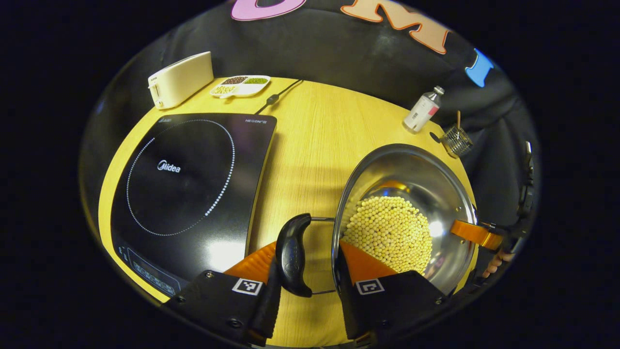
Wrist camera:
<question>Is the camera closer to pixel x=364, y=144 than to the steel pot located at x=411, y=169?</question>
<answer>Nope.</answer>
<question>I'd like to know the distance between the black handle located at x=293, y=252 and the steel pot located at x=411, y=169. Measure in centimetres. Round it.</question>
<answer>Approximately 19 cm.</answer>
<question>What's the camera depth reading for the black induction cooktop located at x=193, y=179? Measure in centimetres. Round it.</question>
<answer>Approximately 14 cm.</answer>
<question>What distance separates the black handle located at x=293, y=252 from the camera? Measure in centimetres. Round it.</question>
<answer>Approximately 10 cm.</answer>
